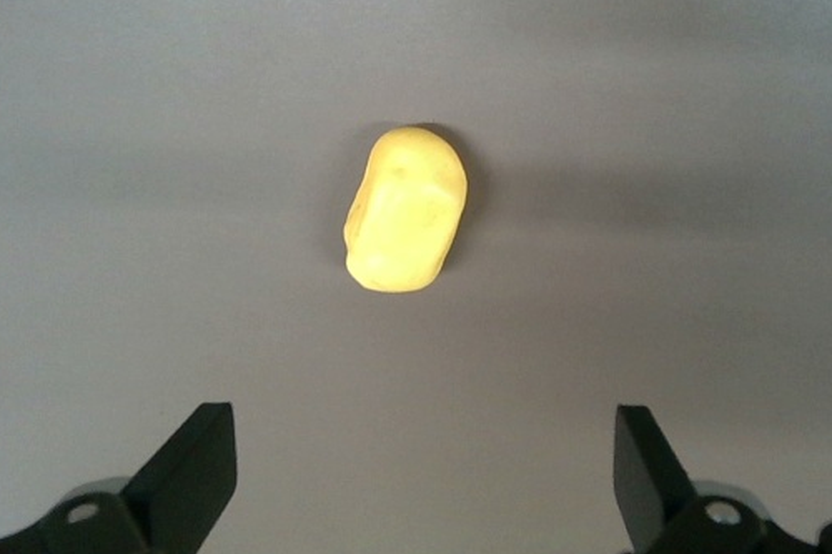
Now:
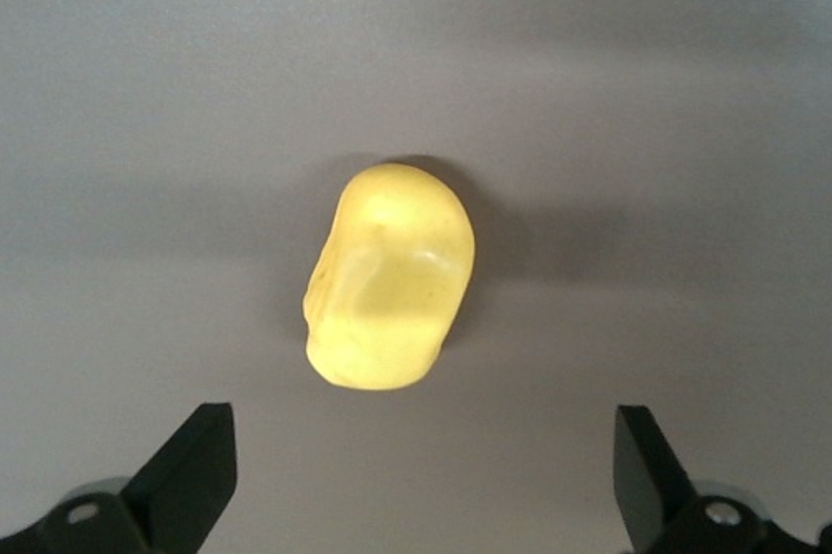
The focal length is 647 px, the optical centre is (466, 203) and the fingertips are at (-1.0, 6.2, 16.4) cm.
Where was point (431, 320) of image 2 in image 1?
[438, 235]
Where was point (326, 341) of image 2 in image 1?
[361, 255]
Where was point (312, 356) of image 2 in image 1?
[350, 266]
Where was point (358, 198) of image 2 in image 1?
[385, 149]
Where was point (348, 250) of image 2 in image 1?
[378, 187]
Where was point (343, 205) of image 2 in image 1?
[374, 154]
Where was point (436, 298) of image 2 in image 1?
[440, 219]
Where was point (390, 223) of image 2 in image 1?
[407, 167]
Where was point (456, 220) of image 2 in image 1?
[453, 165]
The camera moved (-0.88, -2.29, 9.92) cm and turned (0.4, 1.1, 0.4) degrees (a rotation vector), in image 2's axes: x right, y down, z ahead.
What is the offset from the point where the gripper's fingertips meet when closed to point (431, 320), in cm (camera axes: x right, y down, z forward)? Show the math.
In image 1: (438, 235)
Lens distortion: small
Corrected for the turn = (438, 235) rotated by (-0.4, -1.1, -0.4) degrees = (426, 240)
Disparity in y = 240 − 320 = -80 px
Pixels from centre = 240 − 203 = 37 px
Depth = (focal length × move down − pixels from centre × move ahead) ÷ disparity = (647 × (-2.29) − 37 × 9.92) ÷ (-80) = (-1481.63 − 367.04) ÷ (-80) = -1848.67 ÷ (-80) = 23.1 cm
Right of the camera = (x − centre x) × depth ÷ focal length = (431 − 466) × 23.1 ÷ 647 = -1.2 cm
Down from the camera = (y − centre y) × depth ÷ focal length = (320 − 203) × 23.1 ÷ 647 = 4.2 cm
From the fingertips = (right, down, depth) − fingertips = (-1.2, 4.2, 23.1) − (-1.0, 6.2, 16.4) = (-0.2, -2.0, 6.7) cm
Is that point where the fingertips would close? no
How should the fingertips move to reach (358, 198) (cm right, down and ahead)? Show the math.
In image 1: (385, 149)
Lens distortion: small
Corrected for the turn = (385, 149) rotated by (-0.4, -1.1, -0.4) degrees = (372, 154)
Disparity in y = 154 − 198 = -44 px
Pixels from centre = 154 − 203 = -49 px
Depth = (focal length × move down − pixels from centre × move ahead) ÷ disparity = (647 × (-2.29) − (-49) × 9.92) ÷ (-44) = (-1481.63 − (-486.08)) ÷ (-44) = -995.55 ÷ (-44) = 22.6 cm
Right of the camera = (x − centre x) × depth ÷ focal length = (358 − 466) × 22.6 ÷ 647 = -3.8 cm
Down from the camera = (y − centre y) × depth ÷ focal length = (198 − 203) × 22.6 ÷ 647 = -0.2 cm
From the fingertips = (right, down, depth) − fingertips = (-3.8, -0.2, 22.6) − (-1.0, 6.2, 16.4) = (-2.8, -6.4, 6.2) cm
Is that point where the fingertips would close? no
